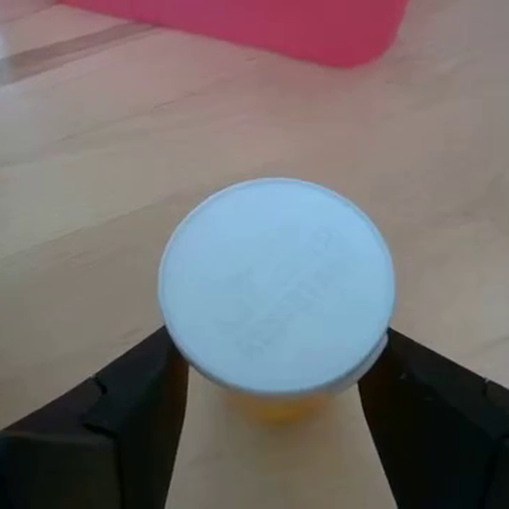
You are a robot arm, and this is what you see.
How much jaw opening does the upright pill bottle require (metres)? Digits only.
0.042
